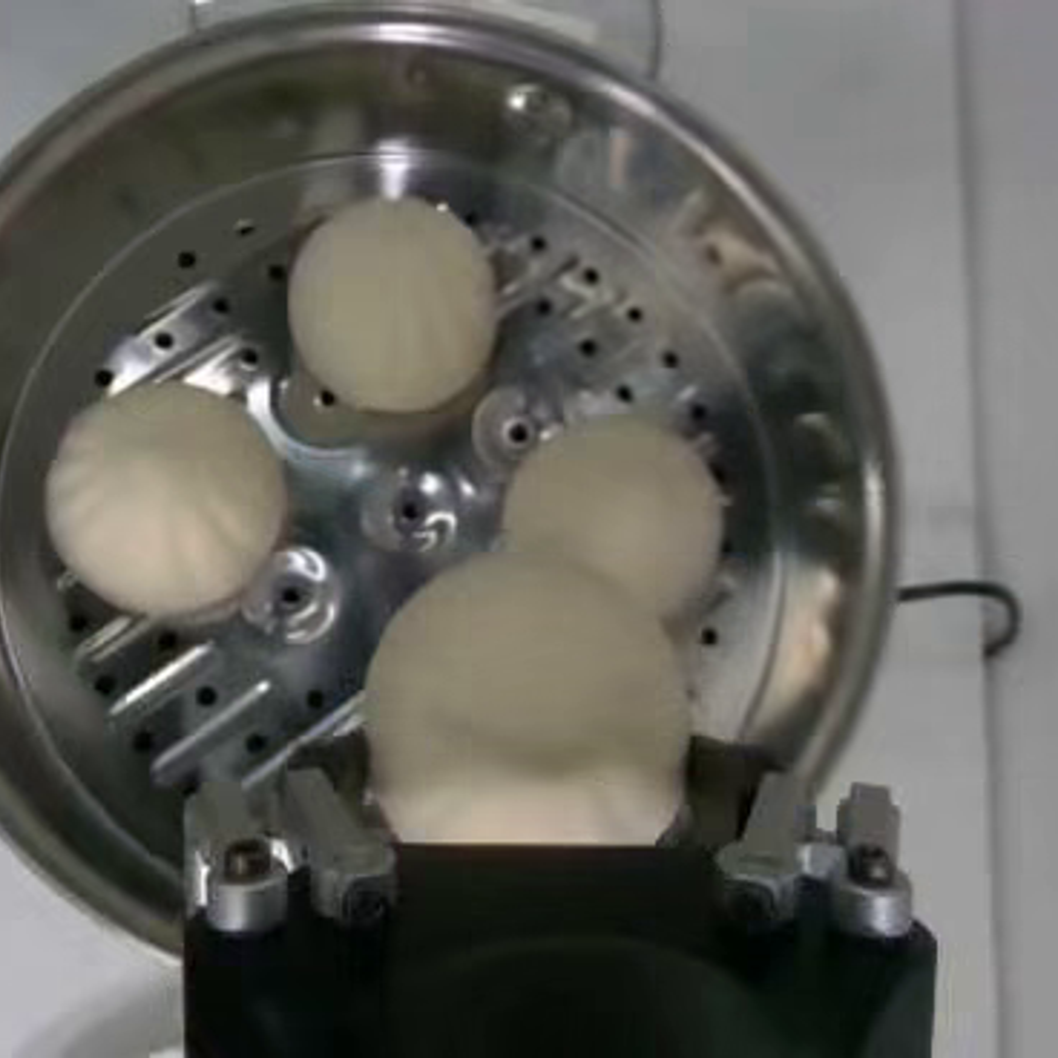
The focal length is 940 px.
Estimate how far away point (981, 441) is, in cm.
54.2
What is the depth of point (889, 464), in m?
0.284
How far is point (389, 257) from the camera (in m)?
0.314
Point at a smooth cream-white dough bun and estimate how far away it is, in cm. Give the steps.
Location: (392, 309)
Edge pixels: (392, 202), (392, 412)
Span in pixels = 412 - 202 = 210 px
Actual span ≈ 7.1 cm
Distance from the camera = focal length * actual span / span in pixels = 940 * 7.1 / 210 = 31.8 cm
